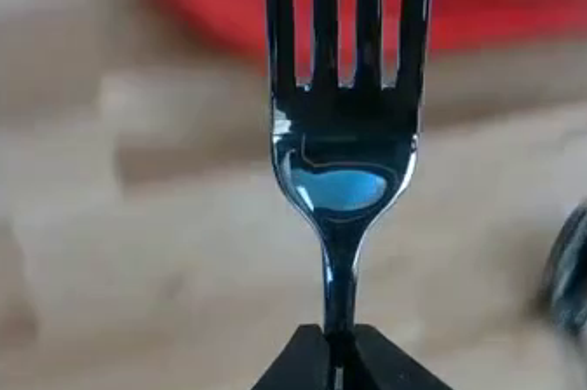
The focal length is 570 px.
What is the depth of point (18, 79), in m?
0.20
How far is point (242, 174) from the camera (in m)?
0.23
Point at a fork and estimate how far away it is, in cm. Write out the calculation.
Location: (345, 127)
Opposite edges: (272, 137), (417, 137)
Span in the image = 417 − 272 = 145 px
Actual span ≈ 2.5 cm
Distance from the camera = focal length × actual span ÷ span in the image = 570 × 2.5 ÷ 145 = 9.8 cm
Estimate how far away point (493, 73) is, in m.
0.28
